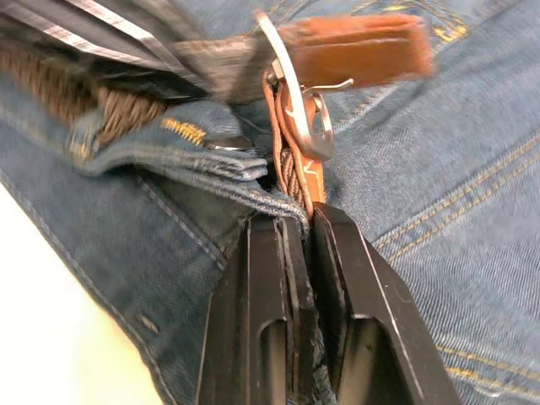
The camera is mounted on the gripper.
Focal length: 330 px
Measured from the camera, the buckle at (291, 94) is 0.092 meters away.
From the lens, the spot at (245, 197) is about 0.083 meters away.
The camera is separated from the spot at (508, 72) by 0.176 meters.
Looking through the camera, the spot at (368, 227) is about 0.126 meters away.
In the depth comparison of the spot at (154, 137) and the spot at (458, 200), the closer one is the spot at (154, 137).
